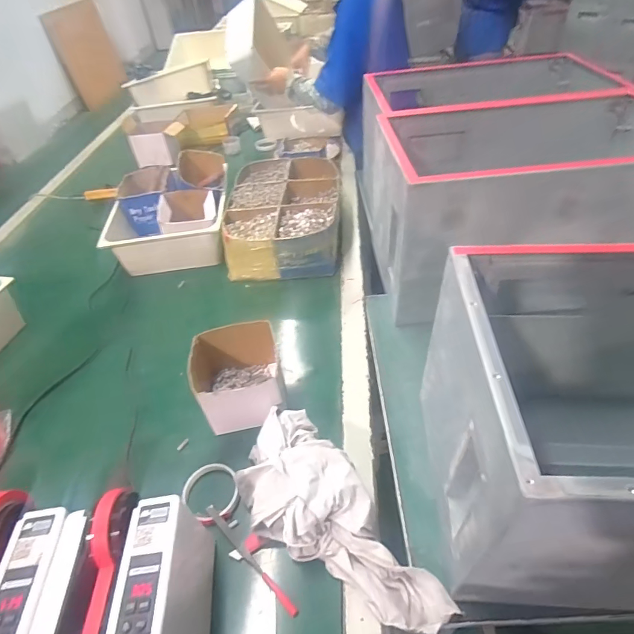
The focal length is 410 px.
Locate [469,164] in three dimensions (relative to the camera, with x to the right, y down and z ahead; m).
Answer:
(0.397, -0.399, 1.074)

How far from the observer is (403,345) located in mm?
788

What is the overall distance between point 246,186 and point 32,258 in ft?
2.130

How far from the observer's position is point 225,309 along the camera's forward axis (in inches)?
36.78

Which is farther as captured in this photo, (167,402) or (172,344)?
(172,344)

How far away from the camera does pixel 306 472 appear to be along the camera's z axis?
0.541 metres

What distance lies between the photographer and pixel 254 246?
2.977ft

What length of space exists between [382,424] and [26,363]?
733mm

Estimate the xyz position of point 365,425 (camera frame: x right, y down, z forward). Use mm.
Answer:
(78, 176, 665)

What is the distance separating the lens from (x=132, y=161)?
1.542 meters

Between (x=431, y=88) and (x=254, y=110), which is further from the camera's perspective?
(x=254, y=110)

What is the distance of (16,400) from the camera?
2.580ft

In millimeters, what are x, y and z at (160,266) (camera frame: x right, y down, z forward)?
(-387, -124, 1015)

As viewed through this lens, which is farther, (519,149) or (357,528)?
(519,149)

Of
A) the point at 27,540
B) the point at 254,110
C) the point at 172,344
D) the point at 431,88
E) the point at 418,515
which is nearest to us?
the point at 27,540

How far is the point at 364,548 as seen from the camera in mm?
517

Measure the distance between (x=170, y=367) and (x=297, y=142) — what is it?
84.4 centimetres

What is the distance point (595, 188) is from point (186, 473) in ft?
2.540

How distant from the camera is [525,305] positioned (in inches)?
31.39

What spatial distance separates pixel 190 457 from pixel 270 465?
179mm

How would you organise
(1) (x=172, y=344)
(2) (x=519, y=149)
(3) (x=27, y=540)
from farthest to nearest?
1. (2) (x=519, y=149)
2. (1) (x=172, y=344)
3. (3) (x=27, y=540)

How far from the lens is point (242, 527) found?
0.579 metres

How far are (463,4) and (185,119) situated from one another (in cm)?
166.9
